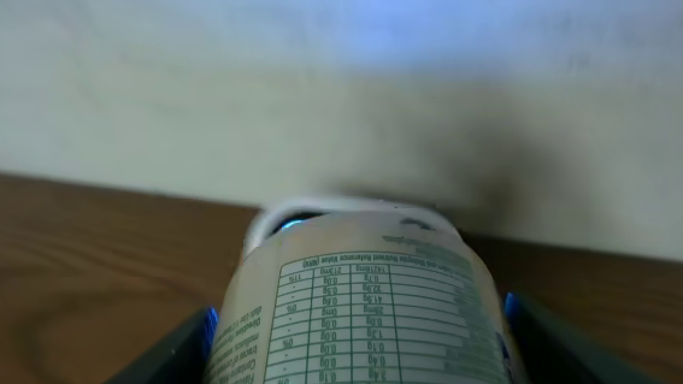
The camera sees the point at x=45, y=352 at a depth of 0.22 meters.
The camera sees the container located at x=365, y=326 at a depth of 0.07 meters.
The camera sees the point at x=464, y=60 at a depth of 0.14 meters.
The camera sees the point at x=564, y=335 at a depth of 0.07 meters.
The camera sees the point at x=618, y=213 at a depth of 0.18 meters.
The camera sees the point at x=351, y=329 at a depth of 0.07 meters.
